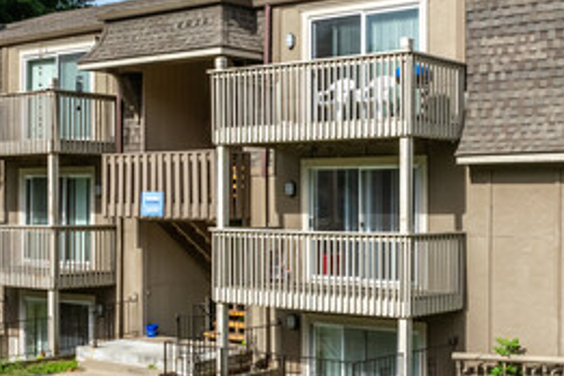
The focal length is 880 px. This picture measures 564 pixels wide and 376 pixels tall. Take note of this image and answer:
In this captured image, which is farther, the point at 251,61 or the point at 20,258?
the point at 20,258

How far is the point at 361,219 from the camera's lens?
14.1 meters

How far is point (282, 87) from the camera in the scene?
13.6 m

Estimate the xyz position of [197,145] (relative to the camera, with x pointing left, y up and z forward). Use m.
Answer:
(1.63, 0.84, 17.82)

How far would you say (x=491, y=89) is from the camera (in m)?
12.7

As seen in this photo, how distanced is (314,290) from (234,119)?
10.2 feet

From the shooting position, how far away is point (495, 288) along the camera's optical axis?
1251cm

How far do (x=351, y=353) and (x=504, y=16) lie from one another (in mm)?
5876

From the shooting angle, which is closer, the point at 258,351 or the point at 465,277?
the point at 465,277

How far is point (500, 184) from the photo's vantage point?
1252cm

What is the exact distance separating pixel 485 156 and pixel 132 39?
7110 mm

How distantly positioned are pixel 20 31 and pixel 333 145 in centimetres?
1039

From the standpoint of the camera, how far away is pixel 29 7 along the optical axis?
95.3 feet

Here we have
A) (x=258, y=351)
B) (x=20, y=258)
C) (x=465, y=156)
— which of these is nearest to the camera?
(x=465, y=156)

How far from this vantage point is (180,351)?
15.7 m

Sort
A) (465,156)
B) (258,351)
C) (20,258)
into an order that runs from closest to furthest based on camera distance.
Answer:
(465,156) < (258,351) < (20,258)

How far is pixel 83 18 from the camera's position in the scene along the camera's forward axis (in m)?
20.4

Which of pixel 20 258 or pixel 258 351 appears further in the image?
pixel 20 258

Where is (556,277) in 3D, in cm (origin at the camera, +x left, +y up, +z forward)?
(-380, -124, 1185)

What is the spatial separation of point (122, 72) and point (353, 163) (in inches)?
214

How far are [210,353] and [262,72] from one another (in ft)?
16.7

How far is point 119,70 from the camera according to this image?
16.9 meters

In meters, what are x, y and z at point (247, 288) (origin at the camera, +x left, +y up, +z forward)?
(0.52, -1.58, 14.00)
